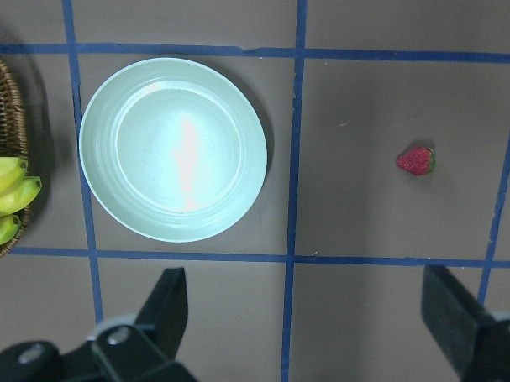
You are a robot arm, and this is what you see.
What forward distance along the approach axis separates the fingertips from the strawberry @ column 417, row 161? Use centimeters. 26.2 centimeters
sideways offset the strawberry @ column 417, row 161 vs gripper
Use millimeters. Right 131 millimeters
